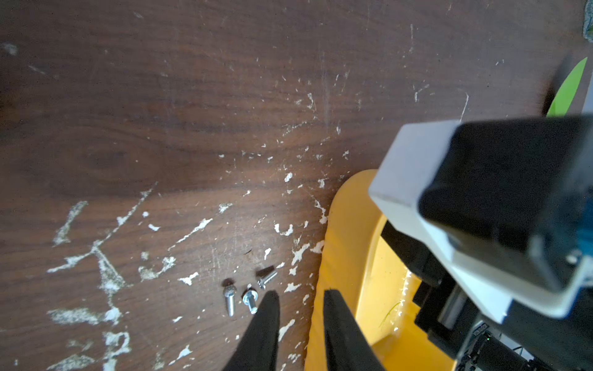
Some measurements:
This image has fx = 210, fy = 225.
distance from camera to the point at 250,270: 0.16 metres
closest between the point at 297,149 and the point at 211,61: The point at 211,61
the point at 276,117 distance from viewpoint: 0.15 metres
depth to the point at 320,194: 0.18 metres
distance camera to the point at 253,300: 0.17 metres
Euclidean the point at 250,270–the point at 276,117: 0.11 metres
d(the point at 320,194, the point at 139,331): 0.15 metres
